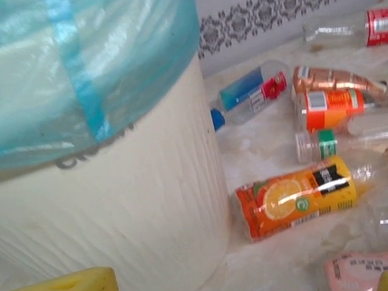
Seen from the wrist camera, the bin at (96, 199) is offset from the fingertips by 9.8 centimetres to the left.
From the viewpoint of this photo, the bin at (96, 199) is 23.2 centimetres away.
